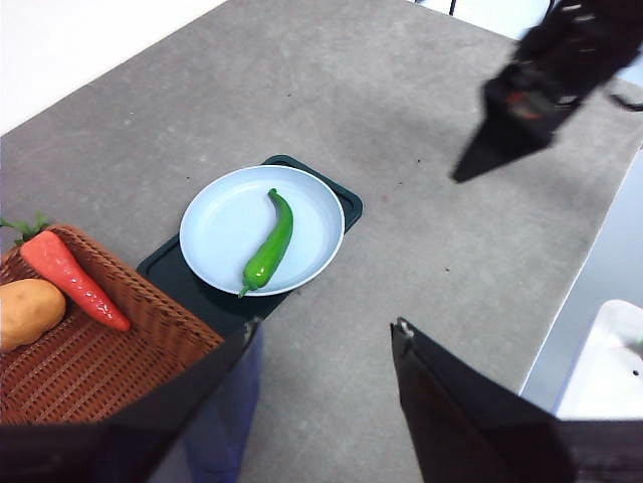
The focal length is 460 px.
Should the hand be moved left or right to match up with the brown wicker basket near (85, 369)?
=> Confirmed: left.
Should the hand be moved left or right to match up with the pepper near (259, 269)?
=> Confirmed: left.
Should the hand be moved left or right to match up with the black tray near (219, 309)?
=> Confirmed: left.
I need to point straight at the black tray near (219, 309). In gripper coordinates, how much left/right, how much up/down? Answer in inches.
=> The in-plane displacement from the gripper axis to the black tray near (219, 309) amounts to 4.9 inches to the left and 7.2 inches down.
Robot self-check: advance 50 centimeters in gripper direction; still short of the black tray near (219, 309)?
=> no
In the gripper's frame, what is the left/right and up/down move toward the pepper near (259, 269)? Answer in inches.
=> The in-plane displacement from the gripper axis to the pepper near (259, 269) amounts to 3.1 inches to the left and 5.5 inches down.
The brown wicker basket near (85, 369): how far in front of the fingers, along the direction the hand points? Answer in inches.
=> The brown wicker basket near (85, 369) is 11.0 inches ahead.
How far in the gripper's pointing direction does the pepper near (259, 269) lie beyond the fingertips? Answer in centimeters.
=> 36.3 centimeters from the fingertips.
